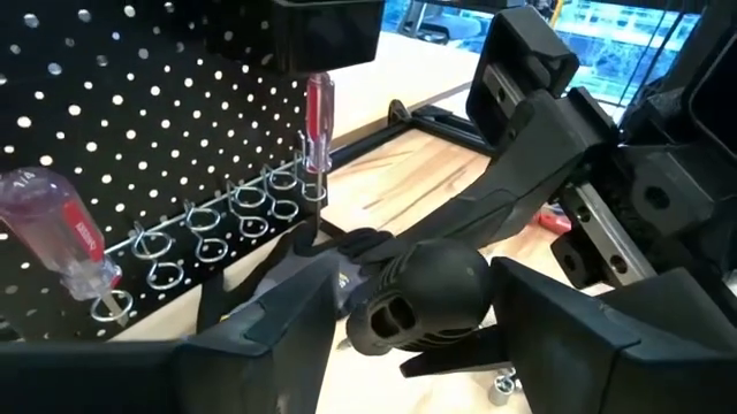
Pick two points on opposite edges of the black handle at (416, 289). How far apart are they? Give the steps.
Real size ≈ 3.0 cm
Edges: (413, 245), (422, 349)
Size in pixels = √((422 - 413)² + (349 - 245)²) = 104 px
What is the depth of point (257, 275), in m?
0.380
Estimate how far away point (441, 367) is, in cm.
10.7
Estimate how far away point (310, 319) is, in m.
0.082
